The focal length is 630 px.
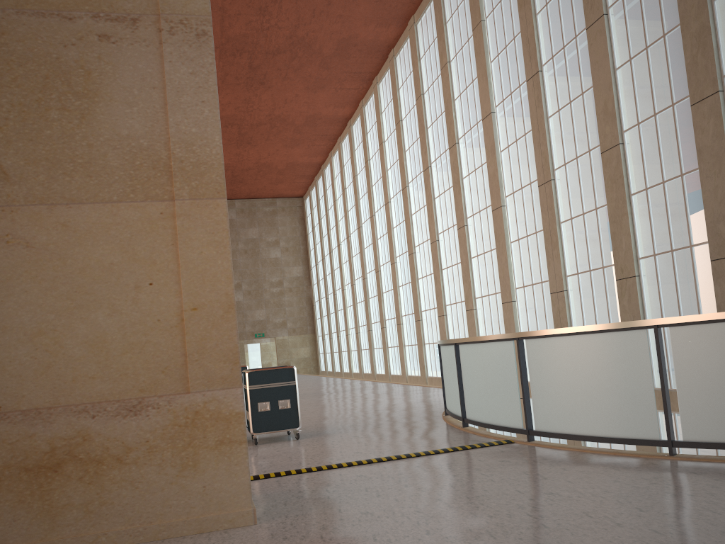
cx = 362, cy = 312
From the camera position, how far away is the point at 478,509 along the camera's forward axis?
21.0 ft

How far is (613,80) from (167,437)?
15.1m

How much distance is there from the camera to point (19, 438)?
6.17 meters

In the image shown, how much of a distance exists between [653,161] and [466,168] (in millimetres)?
11018

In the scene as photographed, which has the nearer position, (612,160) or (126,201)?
(126,201)

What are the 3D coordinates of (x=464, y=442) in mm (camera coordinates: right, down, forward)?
(1729, 2199, 10662)

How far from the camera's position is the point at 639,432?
27.2 feet

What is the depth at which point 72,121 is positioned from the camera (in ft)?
21.5

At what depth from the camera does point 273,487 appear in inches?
332

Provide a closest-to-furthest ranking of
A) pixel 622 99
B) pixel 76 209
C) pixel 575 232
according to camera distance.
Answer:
pixel 76 209, pixel 622 99, pixel 575 232

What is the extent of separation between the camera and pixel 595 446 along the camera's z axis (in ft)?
61.3

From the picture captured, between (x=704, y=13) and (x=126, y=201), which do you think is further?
(x=704, y=13)

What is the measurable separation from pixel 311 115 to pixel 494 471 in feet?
120

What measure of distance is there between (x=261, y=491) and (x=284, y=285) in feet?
176

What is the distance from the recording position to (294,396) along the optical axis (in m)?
13.0

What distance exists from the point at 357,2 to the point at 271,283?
3558 centimetres

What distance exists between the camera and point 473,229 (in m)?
25.6

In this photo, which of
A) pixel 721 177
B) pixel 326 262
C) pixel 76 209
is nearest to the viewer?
pixel 76 209

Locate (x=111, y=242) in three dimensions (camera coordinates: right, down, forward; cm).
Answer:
(-263, -74, 656)

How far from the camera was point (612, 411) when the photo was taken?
8.58 metres

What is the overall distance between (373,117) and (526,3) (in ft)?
60.0

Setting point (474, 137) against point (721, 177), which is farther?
point (474, 137)

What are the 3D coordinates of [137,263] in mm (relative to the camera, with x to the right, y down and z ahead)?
(-2371, -519, 6607)
